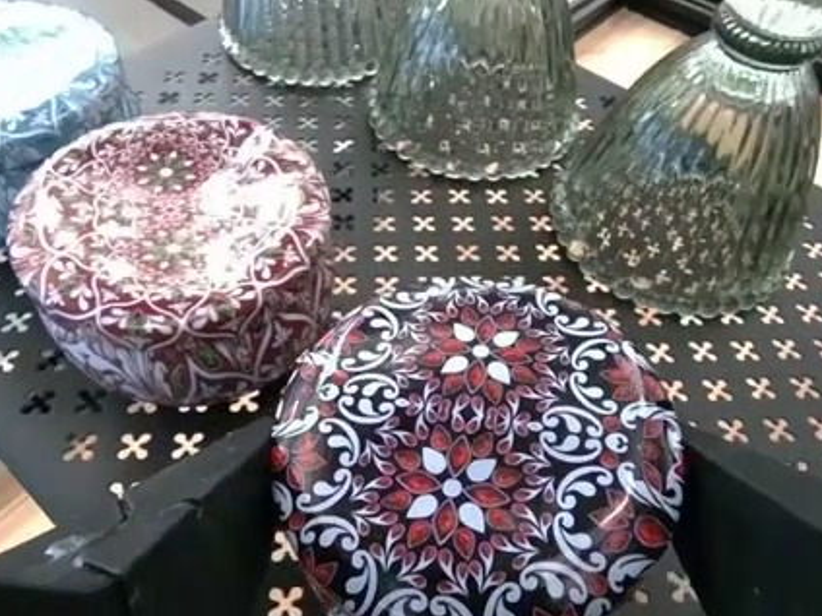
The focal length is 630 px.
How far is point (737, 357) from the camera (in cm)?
14.9
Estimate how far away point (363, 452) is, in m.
0.088
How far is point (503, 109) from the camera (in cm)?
17.6
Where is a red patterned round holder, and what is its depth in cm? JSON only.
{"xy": [167, 241], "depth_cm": 11.0}
